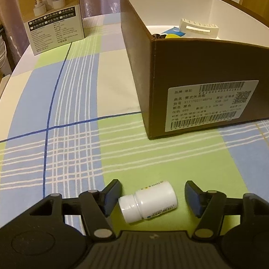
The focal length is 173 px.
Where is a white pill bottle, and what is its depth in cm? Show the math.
Pixel: (150, 204)
Edges: (121, 213), (175, 193)
Size in pixels = sqrt((175 - 121)^2 + (213 - 193)^2) = 58 px
Actual size ≈ 4.6 cm
Distance from the camera = focal length * actual size / size in pixels = 173 * 4.6 / 58 = 13.7 cm
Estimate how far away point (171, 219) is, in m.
0.146
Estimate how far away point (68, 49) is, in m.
0.296
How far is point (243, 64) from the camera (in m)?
0.122
